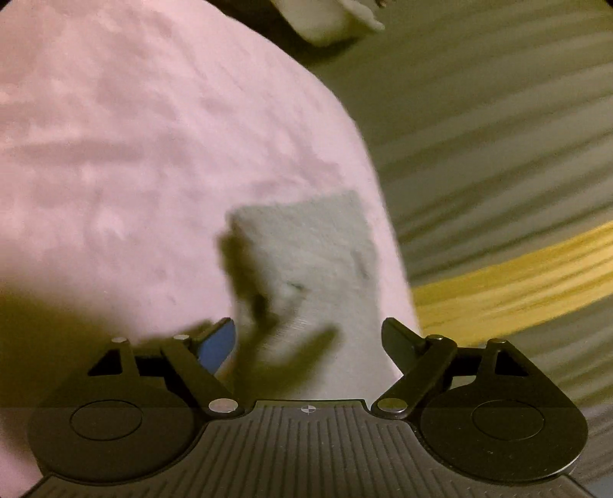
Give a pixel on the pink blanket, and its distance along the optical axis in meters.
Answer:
(114, 153), 0.143 meters

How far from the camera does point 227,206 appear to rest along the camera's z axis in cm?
21.7

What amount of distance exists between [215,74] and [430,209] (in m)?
1.20

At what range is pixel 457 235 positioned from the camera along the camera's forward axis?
1.19 metres

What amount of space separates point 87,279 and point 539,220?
1429 millimetres

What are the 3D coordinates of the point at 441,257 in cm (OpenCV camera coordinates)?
(61.8, -0.2, 124.4)

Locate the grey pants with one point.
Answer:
[317,268]

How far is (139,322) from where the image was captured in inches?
5.30

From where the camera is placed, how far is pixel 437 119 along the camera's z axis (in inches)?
45.25

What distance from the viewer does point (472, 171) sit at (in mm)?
1105

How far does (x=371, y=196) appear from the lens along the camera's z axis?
50.5 cm

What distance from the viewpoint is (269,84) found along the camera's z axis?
1.086 feet

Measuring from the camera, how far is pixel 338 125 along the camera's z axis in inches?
19.33

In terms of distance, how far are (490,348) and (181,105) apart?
26.5 centimetres

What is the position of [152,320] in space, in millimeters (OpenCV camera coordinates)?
(-91, 36, 142)

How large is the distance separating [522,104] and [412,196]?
0.76m

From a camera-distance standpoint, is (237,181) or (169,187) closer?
(169,187)

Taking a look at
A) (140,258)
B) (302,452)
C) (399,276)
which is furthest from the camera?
(399,276)

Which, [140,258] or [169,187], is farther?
[169,187]
